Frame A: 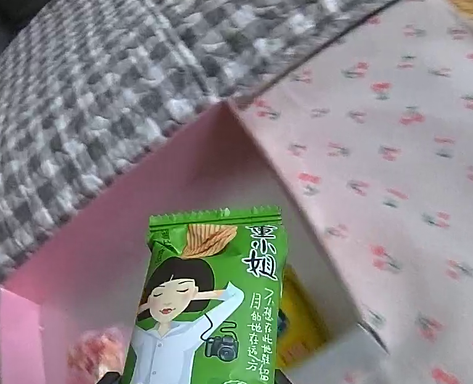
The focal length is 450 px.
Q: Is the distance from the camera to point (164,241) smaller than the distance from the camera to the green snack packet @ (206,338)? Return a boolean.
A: False
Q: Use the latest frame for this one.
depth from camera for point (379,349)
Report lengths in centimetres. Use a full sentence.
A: Measured from the camera, point (379,349) is 20.7 centimeters away.
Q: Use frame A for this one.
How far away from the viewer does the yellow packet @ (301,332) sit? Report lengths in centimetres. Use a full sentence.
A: The camera is separated from the yellow packet @ (301,332) by 22.3 centimeters.
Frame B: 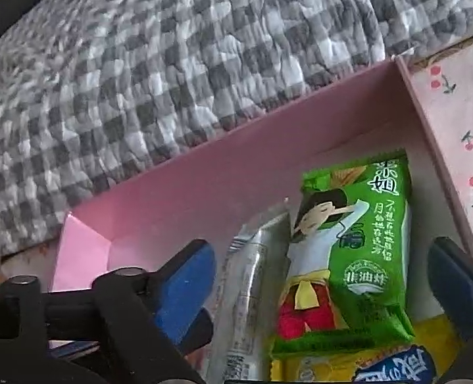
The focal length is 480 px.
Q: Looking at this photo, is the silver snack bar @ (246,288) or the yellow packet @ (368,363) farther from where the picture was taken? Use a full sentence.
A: In terms of distance to the camera, between the silver snack bar @ (246,288) and the yellow packet @ (368,363) the larger belongs to the silver snack bar.
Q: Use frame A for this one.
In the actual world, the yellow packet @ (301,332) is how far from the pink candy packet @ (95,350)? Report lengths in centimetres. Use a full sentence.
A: The distance separating the yellow packet @ (301,332) and the pink candy packet @ (95,350) is roughly 14.6 centimeters.
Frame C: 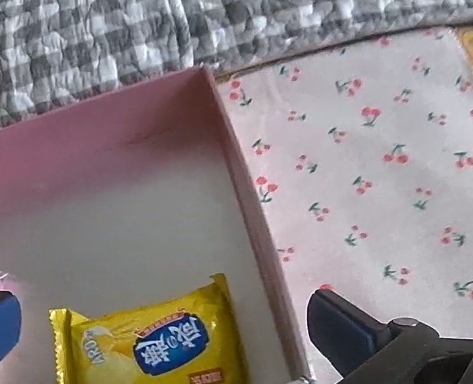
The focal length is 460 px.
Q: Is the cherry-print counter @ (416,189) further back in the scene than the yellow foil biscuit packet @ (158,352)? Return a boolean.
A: True
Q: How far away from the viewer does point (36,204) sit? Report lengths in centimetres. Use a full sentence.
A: The photo places point (36,204) at a depth of 28.8 centimeters.
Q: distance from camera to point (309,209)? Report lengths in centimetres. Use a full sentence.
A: Along the camera's viewing axis, point (309,209) is 26.0 centimeters out.
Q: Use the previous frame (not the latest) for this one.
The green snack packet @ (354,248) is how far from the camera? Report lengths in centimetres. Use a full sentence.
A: The photo places the green snack packet @ (354,248) at a depth of 18.2 centimeters.
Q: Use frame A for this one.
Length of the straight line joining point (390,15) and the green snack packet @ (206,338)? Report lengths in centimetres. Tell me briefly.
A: Straight-line distance, point (390,15) to the green snack packet @ (206,338): 30.2 centimeters.
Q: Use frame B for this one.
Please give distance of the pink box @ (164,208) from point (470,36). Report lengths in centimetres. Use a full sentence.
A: The vector from the pink box @ (164,208) to point (470,36) has a length of 22.5 centimeters.
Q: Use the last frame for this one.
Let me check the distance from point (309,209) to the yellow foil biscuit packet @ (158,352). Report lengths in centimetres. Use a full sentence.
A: distance from point (309,209) to the yellow foil biscuit packet @ (158,352) is roughly 11.5 centimeters
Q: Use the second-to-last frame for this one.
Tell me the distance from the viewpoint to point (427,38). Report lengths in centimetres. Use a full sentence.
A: Point (427,38) sits 25.8 centimeters from the camera.
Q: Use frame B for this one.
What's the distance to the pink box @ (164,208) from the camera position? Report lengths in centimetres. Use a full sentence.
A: The depth of the pink box @ (164,208) is 33.3 centimeters.
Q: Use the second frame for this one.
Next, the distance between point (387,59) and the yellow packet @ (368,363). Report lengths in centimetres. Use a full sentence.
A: Going straight from point (387,59) to the yellow packet @ (368,363) covers 15.4 centimeters.
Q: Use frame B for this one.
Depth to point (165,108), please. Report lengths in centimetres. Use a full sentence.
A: The estimated depth of point (165,108) from the camera is 33.1 centimeters.
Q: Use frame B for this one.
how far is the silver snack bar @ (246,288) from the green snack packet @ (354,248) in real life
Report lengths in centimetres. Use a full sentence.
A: The actual distance between the green snack packet @ (354,248) and the silver snack bar @ (246,288) is close to 7.2 centimeters.
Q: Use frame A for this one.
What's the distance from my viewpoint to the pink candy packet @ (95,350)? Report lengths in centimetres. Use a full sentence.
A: The z-distance from the camera to the pink candy packet @ (95,350) is 28.4 centimeters.
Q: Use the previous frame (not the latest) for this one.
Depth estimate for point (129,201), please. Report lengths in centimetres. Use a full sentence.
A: Along the camera's viewing axis, point (129,201) is 33.1 centimeters out.
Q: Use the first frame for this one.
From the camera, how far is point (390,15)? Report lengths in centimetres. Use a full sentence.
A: The distance from the camera to point (390,15) comes out to 32.5 centimeters.
